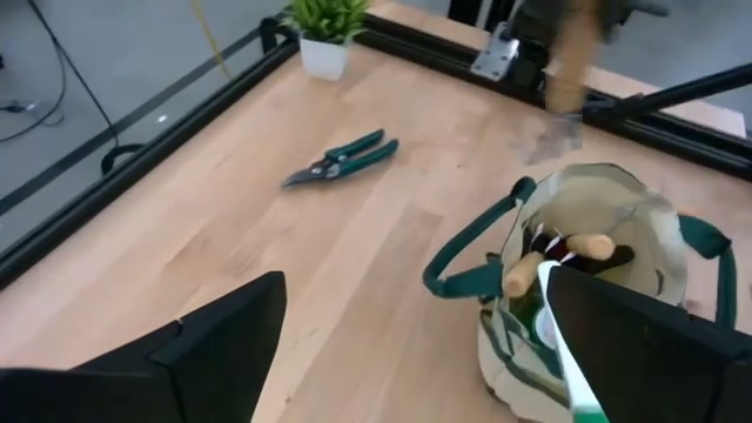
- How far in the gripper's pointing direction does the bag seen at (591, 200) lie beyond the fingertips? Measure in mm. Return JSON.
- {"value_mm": 232}
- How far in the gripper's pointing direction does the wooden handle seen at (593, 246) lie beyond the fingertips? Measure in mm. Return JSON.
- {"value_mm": 185}
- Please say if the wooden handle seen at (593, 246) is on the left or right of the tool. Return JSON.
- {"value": "right"}
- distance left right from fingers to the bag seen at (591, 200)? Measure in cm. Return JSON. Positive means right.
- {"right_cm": 18}
